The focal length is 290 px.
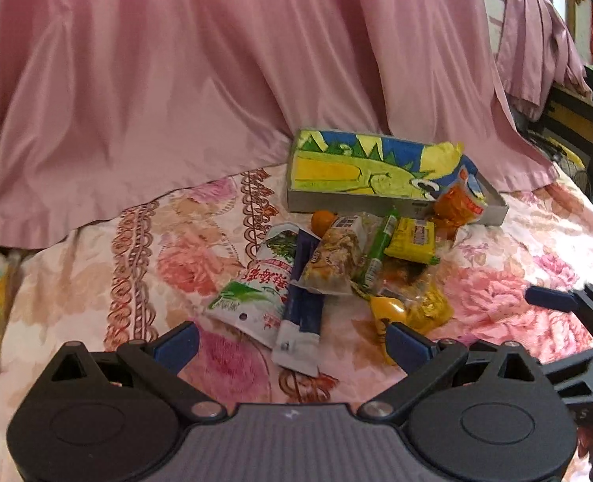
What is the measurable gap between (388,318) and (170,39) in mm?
615

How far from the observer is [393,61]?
482 mm

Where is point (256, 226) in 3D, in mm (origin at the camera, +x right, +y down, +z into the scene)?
(-53, -20, 385)

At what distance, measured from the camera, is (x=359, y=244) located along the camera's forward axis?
293mm

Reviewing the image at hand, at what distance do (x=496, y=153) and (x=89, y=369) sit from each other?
0.74 meters

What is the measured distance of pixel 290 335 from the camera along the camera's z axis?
24.0 centimetres

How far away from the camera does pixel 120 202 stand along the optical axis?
0.41 metres

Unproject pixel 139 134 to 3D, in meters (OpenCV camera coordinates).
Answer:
(-0.309, -0.215, 0.492)

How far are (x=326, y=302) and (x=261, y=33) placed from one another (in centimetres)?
47.5

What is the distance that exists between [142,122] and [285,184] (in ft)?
1.07

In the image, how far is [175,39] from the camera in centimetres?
44.9

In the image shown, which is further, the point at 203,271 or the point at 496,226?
the point at 496,226

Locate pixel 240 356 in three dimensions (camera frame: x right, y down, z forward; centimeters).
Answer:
(-4.9, 10.2, 24.1)

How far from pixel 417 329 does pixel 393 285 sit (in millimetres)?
51

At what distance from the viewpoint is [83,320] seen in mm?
247

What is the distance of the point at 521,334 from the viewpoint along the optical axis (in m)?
0.25

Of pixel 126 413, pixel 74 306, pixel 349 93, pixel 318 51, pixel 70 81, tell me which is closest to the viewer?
pixel 126 413

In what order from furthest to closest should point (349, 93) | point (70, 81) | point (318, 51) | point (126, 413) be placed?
1. point (349, 93)
2. point (318, 51)
3. point (70, 81)
4. point (126, 413)

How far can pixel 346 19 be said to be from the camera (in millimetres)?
476

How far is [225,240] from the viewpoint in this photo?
14.31 inches

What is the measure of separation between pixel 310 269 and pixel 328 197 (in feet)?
0.52

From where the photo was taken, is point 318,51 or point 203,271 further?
point 318,51
